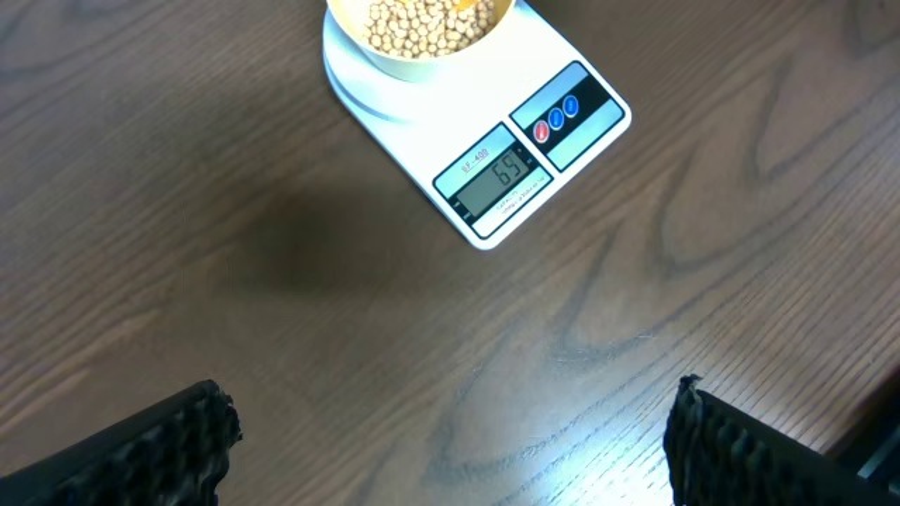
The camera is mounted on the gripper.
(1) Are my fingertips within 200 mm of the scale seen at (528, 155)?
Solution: no
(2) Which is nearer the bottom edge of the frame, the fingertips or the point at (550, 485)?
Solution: the point at (550, 485)
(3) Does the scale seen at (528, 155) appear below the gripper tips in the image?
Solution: no
